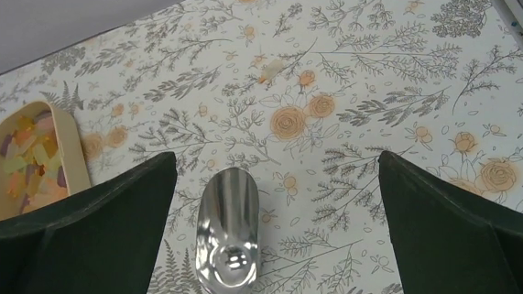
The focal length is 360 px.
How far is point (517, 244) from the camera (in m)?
0.063
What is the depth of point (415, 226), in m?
0.109
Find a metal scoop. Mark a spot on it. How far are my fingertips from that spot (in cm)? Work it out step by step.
Where the fingertips would meet: pixel (276, 161), depth ≈ 14.9 cm
Metal scoop: pixel (229, 234), depth ≈ 31.7 cm
Forward = object depth − fingertip depth = 31.7 − 14.9 = 16.8 cm
Right of the fingertips ≈ -4.3 cm
Down from the fingertips ≈ 8.7 cm
Total distance = √(forward² + right² + down²) = √(16.8² + (-4.3)² + 8.7²) = 19.4 cm
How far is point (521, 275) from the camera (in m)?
0.062
